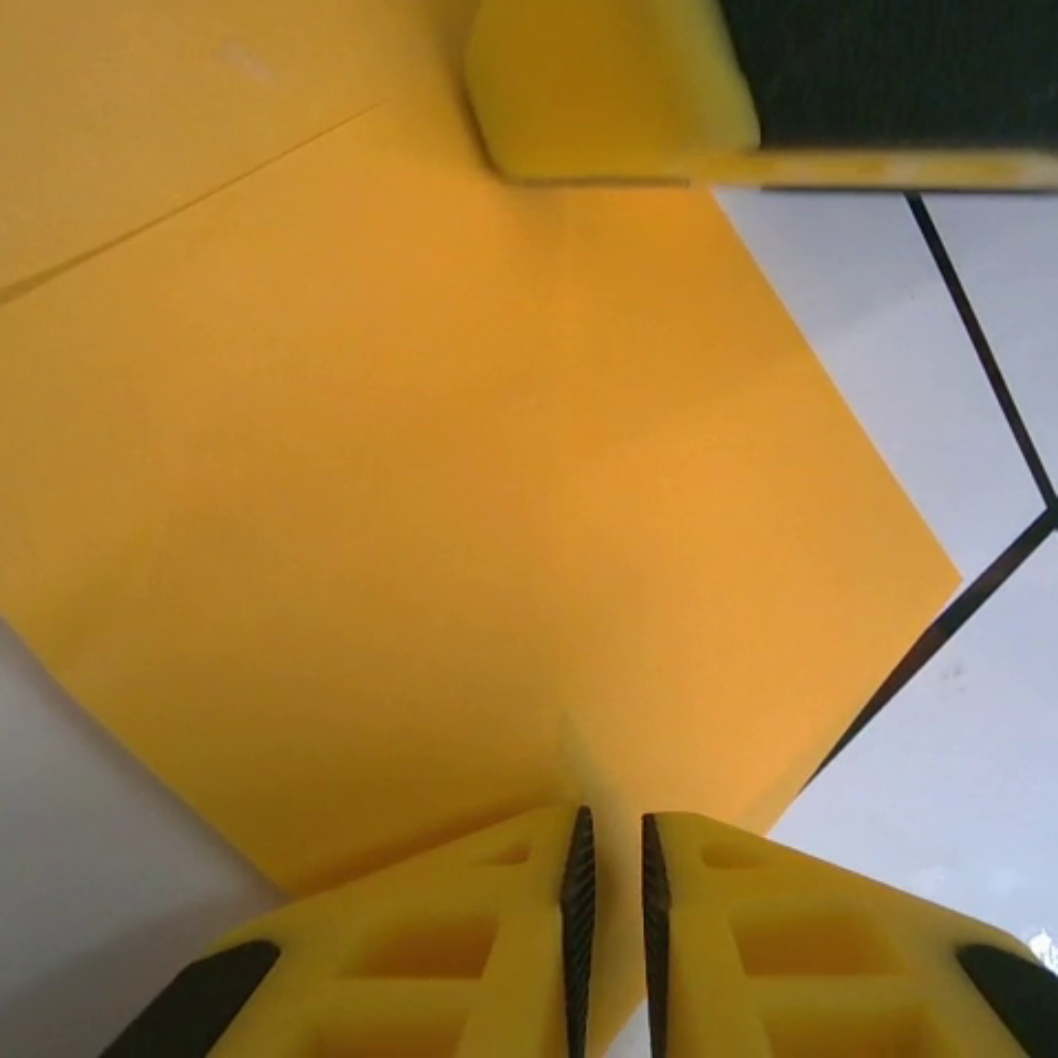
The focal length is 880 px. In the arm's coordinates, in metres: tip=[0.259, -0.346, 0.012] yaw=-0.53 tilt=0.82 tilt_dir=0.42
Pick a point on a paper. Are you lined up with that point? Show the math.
Paper: pixel (428, 501)
Going straight down, the gripper lands at: (591, 843)
Error right in the image ≈ -0.021 m
Error up in the image ≈ 0.038 m
Image right, in the arm's axes = (cos(yaw), sin(yaw)) = (cos(-0.53), sin(-0.53)) = (0.863, -0.506)
Image up, in the arm's axes = (-sin(yaw), cos(yaw)) = (0.506, 0.863)
Move = error right × image right + error up × image up = -0.021 × (0.863, -0.506) + 0.038 × (0.506, 0.863) = (0.001, 0.043) m
Goal = tip + move = (0.259, -0.346) + (0.001, 0.043) = (0.260, -0.303) m
Distance to move = √(0.001² + 0.043²) = 0.043 m
Lined up (within 0.02 m)? 0.043 ≥ 0.02, so no
